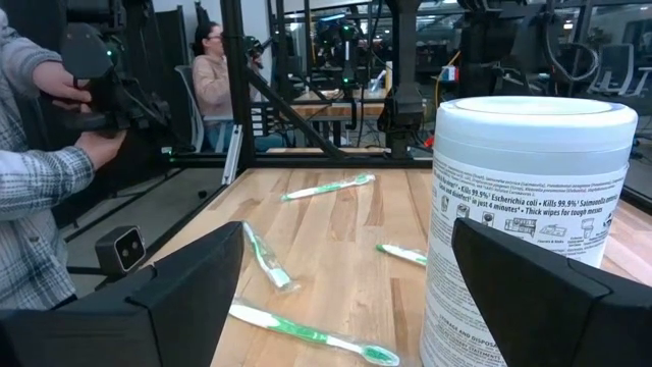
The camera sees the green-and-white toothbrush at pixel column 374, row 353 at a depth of 11 inches.
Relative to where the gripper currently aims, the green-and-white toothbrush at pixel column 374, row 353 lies 1 inch to the right and 7 inches down.
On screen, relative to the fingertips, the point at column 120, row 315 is lower.
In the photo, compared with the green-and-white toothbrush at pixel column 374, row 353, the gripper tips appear higher.
